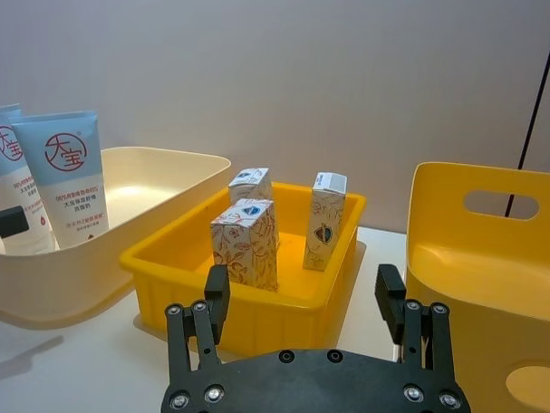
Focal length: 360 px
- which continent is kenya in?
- africa
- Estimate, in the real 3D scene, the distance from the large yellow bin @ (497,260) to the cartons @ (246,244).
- 330 mm.
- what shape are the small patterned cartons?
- they're rectangular boxes.
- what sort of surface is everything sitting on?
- a plain white tabletop
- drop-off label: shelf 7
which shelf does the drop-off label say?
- it says shelf 7.
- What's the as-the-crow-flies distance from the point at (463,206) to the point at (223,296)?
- 375 mm.
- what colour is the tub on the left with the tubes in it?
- it's a pale cream colour.
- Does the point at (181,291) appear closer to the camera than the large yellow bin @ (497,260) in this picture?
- Yes.
